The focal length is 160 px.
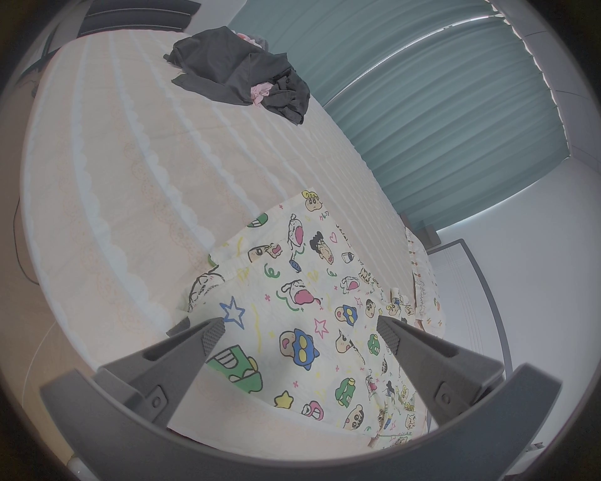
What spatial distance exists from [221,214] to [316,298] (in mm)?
160

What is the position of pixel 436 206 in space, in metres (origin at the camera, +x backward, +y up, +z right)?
(-1.316, 0.348, 1.383)

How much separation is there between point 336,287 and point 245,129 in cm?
33.4

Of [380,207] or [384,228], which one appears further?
[380,207]

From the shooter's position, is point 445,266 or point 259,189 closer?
point 259,189

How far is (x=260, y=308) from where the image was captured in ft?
0.496

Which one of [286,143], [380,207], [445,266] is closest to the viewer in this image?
[286,143]

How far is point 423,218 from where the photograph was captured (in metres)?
1.451

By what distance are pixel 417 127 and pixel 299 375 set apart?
1712mm

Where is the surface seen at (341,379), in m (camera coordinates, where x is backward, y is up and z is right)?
(-0.177, -0.191, 0.059)

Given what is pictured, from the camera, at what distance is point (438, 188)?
121.2 cm

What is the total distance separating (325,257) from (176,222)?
0.220 m

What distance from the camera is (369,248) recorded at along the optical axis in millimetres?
444

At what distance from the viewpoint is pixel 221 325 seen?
0.307ft

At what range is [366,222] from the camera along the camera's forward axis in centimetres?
51.4

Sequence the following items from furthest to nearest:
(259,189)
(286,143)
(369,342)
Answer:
(286,143) > (369,342) > (259,189)

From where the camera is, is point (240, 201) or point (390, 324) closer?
point (390, 324)

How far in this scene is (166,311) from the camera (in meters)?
0.101

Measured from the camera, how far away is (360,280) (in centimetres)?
32.0

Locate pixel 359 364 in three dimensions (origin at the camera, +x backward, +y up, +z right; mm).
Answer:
(-206, -194, 93)

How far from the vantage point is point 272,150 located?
29.6cm

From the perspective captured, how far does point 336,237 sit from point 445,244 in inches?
59.78

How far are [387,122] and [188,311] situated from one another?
166.9cm
